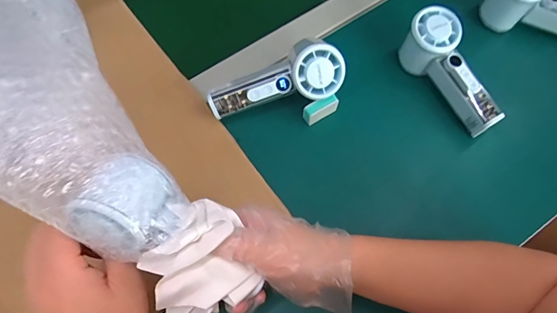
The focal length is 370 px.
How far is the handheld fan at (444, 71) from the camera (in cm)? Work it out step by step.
Endpoints: (417, 12), (476, 137)
Real span ≈ 16.6 cm
Span in the image = √((476 − 417)² + (137 − 12)²) = 138 px
Depth = focal length × real span ÷ span in the image = 370 × 16.6 ÷ 138 = 44.5 cm
